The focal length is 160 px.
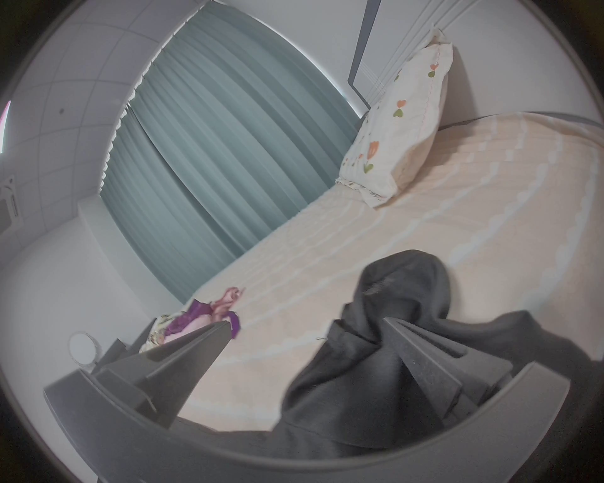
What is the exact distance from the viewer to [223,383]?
0.560 feet

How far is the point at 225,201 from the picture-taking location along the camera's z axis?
1.39 m

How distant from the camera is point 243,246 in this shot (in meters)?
1.55

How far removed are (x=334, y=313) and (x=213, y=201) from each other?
156.9cm

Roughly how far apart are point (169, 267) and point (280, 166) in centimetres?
192.7

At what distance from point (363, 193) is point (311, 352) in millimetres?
370

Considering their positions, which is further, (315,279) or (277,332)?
(315,279)

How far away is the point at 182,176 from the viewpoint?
1.31m

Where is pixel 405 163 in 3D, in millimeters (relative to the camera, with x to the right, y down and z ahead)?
(189, -142, 247)

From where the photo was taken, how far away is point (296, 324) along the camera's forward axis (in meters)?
0.19

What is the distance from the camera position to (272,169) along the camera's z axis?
124.1cm

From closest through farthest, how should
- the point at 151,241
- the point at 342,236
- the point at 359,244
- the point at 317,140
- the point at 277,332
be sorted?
the point at 277,332 → the point at 359,244 → the point at 342,236 → the point at 317,140 → the point at 151,241

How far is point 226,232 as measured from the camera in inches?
59.86

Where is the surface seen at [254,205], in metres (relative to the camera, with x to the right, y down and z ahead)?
(-0.413, -0.317, 1.381)

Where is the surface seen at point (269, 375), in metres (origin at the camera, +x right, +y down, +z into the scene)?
(-0.034, 0.146, 0.145)

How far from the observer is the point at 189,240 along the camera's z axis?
1.57 meters

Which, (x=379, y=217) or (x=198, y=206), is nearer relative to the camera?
(x=379, y=217)

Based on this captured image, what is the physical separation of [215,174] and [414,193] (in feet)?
4.97

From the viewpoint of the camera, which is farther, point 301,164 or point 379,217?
point 301,164

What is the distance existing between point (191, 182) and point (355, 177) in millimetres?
1534

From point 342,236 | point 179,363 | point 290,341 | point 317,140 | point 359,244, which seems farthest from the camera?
point 317,140

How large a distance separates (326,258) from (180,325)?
43.2 centimetres

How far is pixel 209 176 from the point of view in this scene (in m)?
1.30
